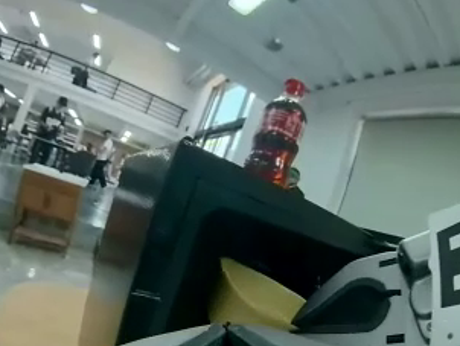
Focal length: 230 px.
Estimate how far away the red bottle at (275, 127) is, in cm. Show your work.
Real size ≈ 5.3 cm
Edge pixels: (260, 122), (300, 137)
Apparent size = sqrt((300 - 260)^2 + (137 - 122)^2) = 43 px
Distance = focal length * real size / apparent size = 230 * 5.3 / 43 = 28.3 cm
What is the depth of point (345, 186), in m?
2.363
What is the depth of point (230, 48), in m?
2.510
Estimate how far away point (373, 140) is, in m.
2.181
